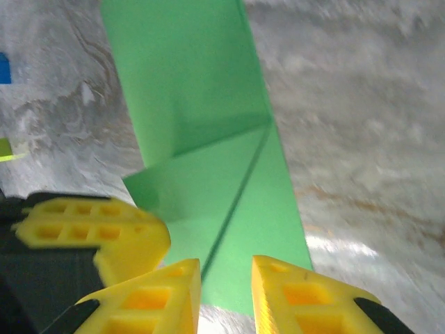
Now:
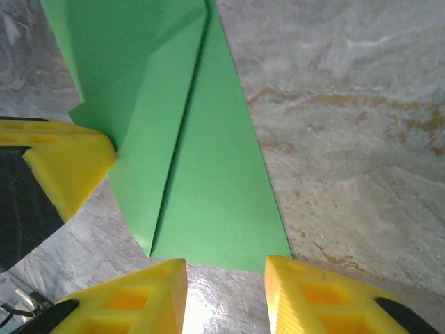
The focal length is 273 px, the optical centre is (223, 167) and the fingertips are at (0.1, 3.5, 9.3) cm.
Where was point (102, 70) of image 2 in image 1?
[168, 145]
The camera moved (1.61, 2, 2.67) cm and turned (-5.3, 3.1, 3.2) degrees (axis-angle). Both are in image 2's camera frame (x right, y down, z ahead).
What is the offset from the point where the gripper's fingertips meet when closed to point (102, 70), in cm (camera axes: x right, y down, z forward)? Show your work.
In image 1: (168, 145)
Lens distortion: small
Without the rotation = (168, 145) rotated by (5.3, -3.1, -3.2) degrees = (150, 122)
Shift in y = 122 − 70 = 52 px
Pixels from centre = 122 − 167 = -45 px
Depth = (focal length × move down − pixels from centre × move ahead) ÷ shift = (273 × 2 − (-45) × 2.67) ÷ 52 = (546 − (-120.15)) ÷ 52 = 666.15 ÷ 52 = 12.8 cm
Right of the camera = (x − centre x) × depth ÷ focal length = (102 − 223) × 12.8 ÷ 273 = -5.7 cm
Down from the camera = (y − centre y) × depth ÷ focal length = (70 − 167) × 12.8 ÷ 273 = -4.5 cm
Offset = (right, down, depth) − fingertips = (-5.7, -4.5, 12.8) − (0.1, 3.5, 9.3) = (-5.8, -8.0, 3.5) cm
Between the fingers? no
